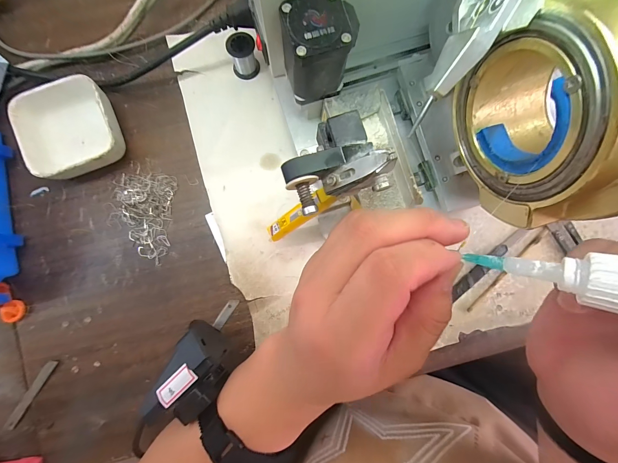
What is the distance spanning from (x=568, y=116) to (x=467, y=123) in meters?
0.06

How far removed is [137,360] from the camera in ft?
0.92

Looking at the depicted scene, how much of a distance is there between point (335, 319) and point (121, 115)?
30.9 cm

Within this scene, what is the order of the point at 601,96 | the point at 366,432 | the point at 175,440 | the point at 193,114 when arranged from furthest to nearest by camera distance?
the point at 193,114 > the point at 366,432 > the point at 175,440 > the point at 601,96

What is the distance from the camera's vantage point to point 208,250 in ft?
0.93

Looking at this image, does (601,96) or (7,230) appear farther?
(7,230)

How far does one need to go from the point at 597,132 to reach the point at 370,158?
0.09 meters

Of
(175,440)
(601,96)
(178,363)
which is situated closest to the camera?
(601,96)

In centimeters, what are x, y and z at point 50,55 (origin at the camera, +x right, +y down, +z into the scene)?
(-26.3, -17.9, 28.8)

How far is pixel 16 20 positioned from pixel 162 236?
0.898 ft

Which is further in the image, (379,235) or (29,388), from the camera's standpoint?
(29,388)

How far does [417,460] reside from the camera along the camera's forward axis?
9.49 inches

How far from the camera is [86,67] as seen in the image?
0.964 feet

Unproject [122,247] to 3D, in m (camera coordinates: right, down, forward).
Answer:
(-0.189, 0.015, 0.286)

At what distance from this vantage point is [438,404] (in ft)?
1.06

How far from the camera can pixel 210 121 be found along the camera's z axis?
11.40 inches

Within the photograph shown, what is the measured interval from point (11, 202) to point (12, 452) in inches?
9.53

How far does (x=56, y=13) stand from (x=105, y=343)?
13.72 inches

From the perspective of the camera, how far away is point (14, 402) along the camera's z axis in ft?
0.90

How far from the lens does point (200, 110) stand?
0.953 ft

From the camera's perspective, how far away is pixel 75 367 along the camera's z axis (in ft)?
0.90

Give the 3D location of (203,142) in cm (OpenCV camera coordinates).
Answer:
(-10.7, -9.1, 28.8)

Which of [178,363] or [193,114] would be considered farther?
[193,114]
